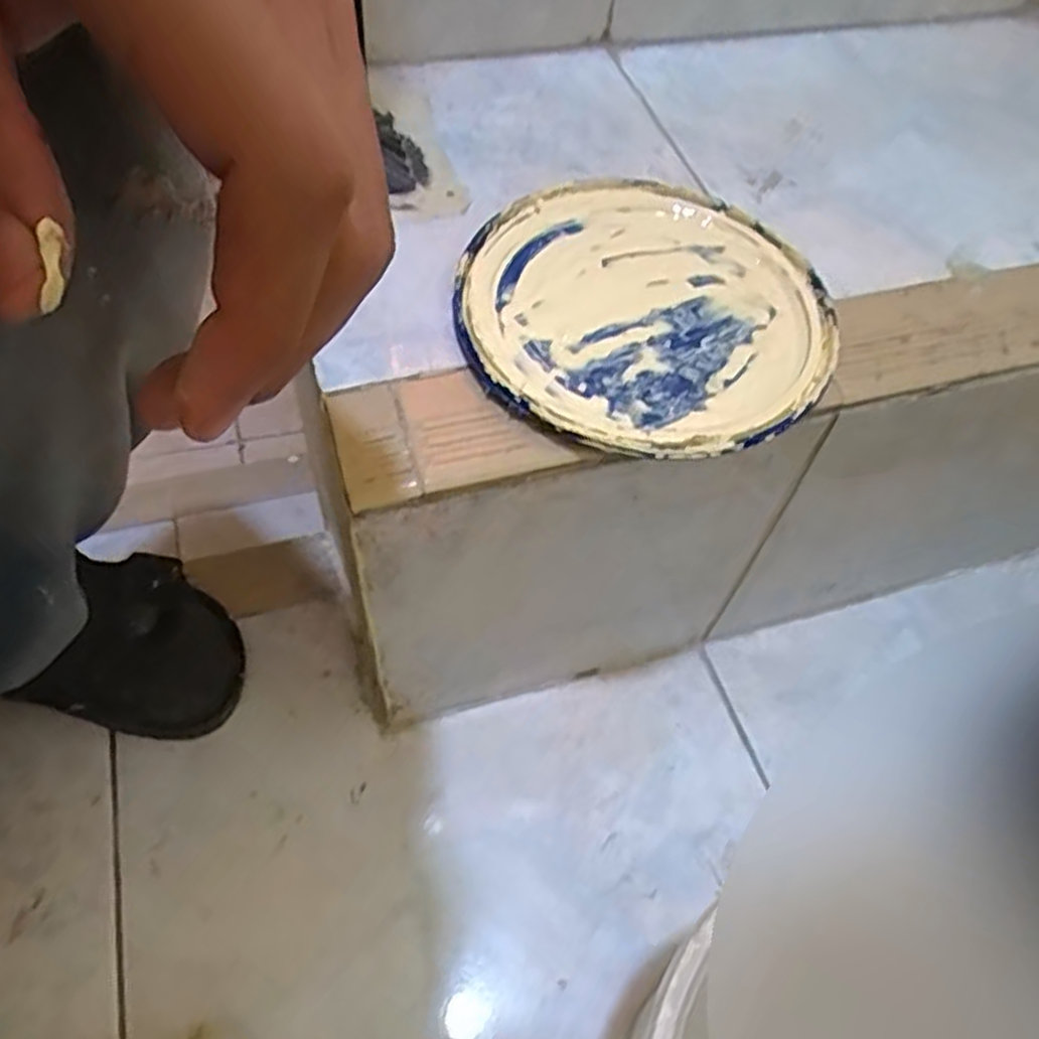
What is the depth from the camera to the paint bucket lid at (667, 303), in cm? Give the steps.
Edge pixels: (452, 318), (838, 320)
True span across the line of sight ≈ 18.4 cm
Span in the image = √((838 − 452)² + (320 − 318)²) = 386 px
Focal length ≈ 790 px
Distance = focal length × true span / span in the image = 790 × 18.4 / 386 = 37.7 cm
